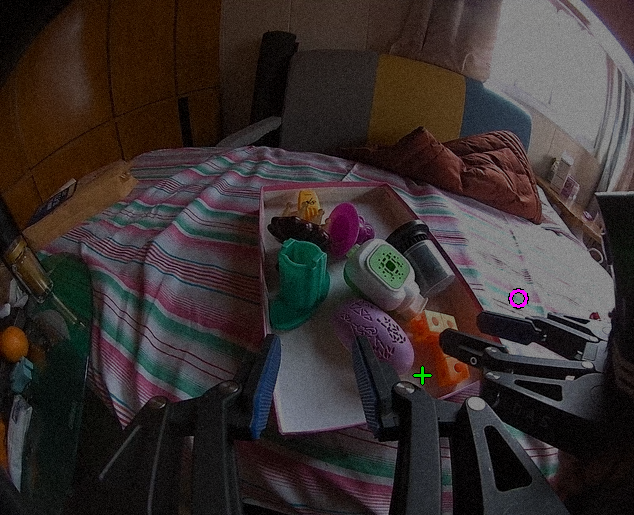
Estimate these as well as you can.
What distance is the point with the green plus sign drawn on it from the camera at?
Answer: 16.9 centimetres
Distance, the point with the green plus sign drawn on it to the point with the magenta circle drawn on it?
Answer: 20.3 centimetres
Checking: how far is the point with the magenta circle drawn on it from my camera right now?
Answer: 23.9 centimetres
